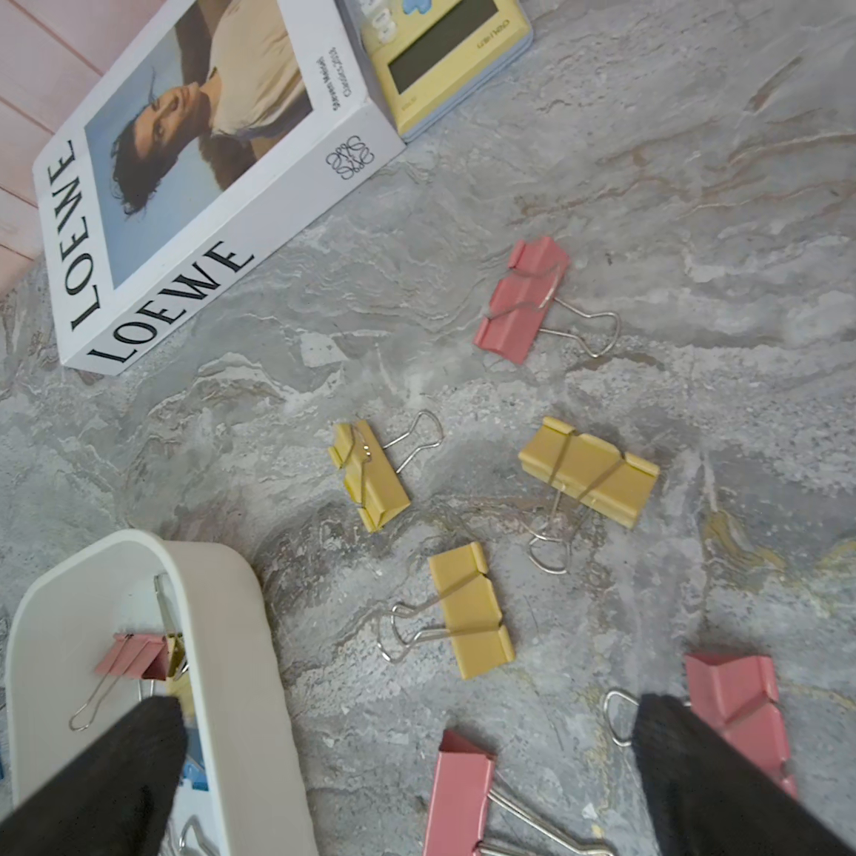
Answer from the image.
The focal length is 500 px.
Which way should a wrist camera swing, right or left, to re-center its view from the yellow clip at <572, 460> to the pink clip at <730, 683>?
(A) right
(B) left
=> A
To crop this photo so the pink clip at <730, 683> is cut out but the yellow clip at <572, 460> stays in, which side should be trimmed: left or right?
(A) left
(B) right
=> B
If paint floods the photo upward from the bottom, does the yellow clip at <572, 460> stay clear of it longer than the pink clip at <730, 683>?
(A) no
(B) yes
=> B
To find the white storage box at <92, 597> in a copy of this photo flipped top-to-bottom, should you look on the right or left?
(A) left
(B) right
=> A
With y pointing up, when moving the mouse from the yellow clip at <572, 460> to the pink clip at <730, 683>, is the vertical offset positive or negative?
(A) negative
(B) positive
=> A
